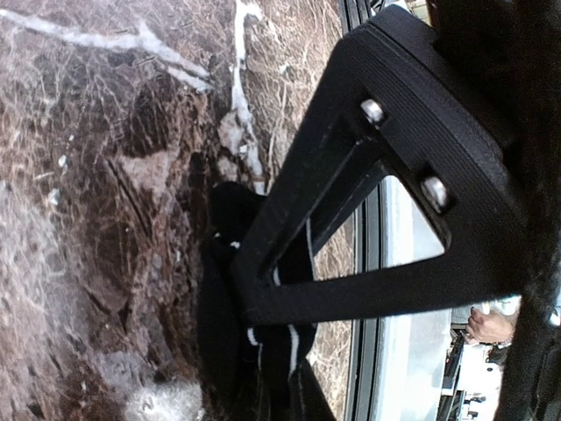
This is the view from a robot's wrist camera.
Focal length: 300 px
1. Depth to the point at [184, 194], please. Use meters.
0.083 m
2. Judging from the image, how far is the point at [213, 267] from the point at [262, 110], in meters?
0.064 m
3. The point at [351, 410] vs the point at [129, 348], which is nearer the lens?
the point at [129, 348]
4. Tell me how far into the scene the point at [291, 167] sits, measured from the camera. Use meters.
0.072 m
